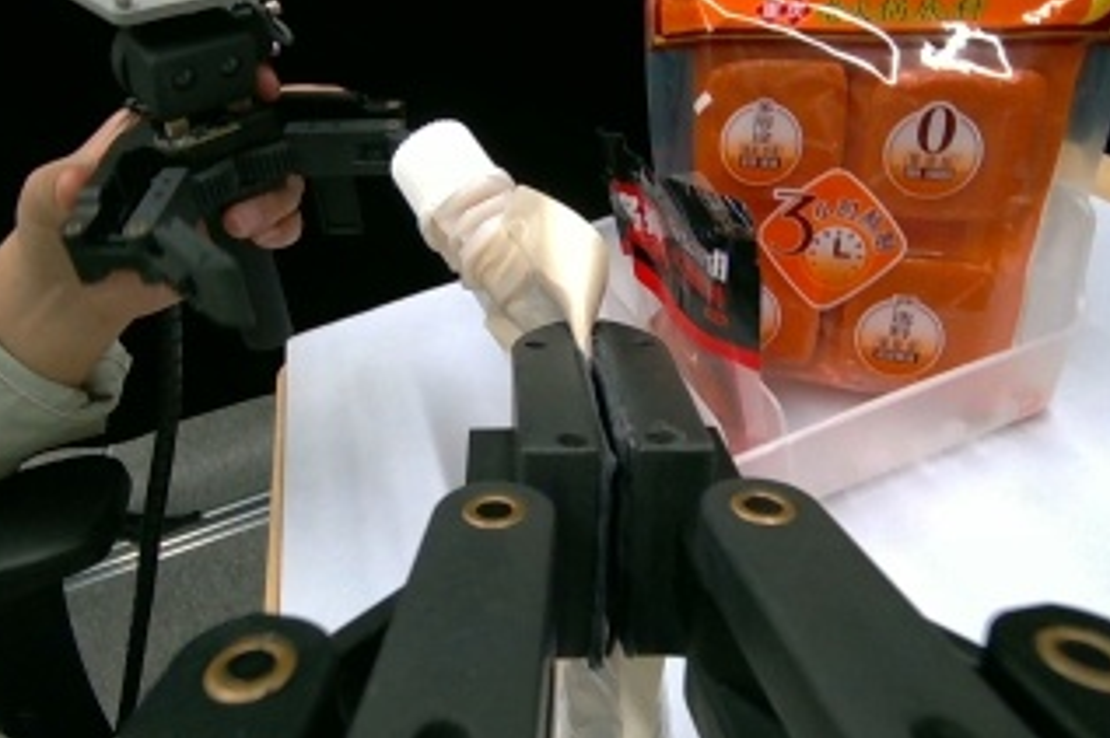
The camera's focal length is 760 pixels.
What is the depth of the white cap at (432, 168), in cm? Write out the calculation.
Actual size ≈ 1.9 cm
Endpoints: (396, 182), (481, 151)
Apparent size = √((481 - 396)² + (182 - 151)²) = 90 px
Distance = focal length · actual size / apparent size = 760 · 1.9 / 90 = 16.0 cm
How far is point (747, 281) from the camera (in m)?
0.26
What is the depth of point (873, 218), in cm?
32.1
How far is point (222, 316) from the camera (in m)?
0.23
